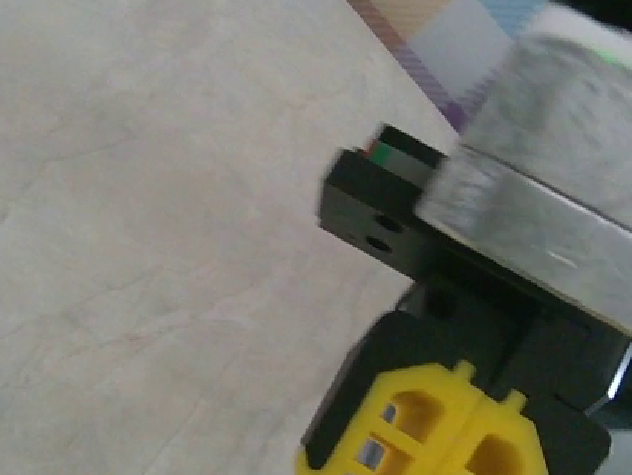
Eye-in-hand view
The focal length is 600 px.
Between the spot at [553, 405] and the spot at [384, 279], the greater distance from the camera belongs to the spot at [384, 279].
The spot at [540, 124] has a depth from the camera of 7.3 cm.
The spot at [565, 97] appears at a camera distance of 7.1 cm.
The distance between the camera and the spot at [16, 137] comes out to 32.6 cm.
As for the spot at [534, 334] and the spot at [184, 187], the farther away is the spot at [184, 187].
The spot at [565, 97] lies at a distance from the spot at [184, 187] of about 33.6 cm.
